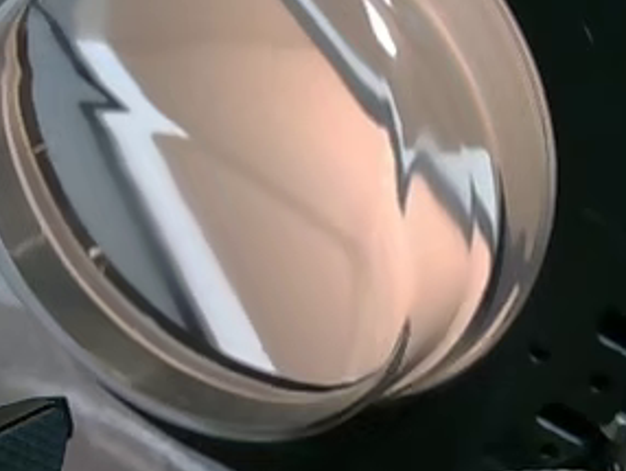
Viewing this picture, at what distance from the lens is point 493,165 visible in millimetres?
358

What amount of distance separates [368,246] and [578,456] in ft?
0.57

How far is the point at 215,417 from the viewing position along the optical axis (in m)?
0.42

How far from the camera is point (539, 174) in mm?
362

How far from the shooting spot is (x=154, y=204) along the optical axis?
423mm

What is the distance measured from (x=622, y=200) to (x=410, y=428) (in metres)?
0.18

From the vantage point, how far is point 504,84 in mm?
347

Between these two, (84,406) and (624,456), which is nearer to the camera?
(624,456)

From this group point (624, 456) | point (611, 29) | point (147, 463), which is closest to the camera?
point (611, 29)

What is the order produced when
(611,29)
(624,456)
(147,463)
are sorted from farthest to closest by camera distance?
(147,463)
(624,456)
(611,29)

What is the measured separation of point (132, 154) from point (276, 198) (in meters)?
0.08

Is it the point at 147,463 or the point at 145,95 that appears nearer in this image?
the point at 145,95

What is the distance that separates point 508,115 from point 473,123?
14 mm

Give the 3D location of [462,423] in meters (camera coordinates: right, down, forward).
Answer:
(0.080, 0.101, 0.450)

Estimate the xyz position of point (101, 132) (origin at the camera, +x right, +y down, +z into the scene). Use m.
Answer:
(-0.099, -0.047, 0.417)

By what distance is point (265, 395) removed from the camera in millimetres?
433

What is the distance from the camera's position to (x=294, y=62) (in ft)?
1.18

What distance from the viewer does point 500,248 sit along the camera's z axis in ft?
1.24

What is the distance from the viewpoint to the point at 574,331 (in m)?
0.40

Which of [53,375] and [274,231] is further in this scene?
[53,375]

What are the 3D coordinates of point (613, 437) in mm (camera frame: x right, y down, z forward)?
(156, 104, 431)

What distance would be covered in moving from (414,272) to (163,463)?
47.5 centimetres
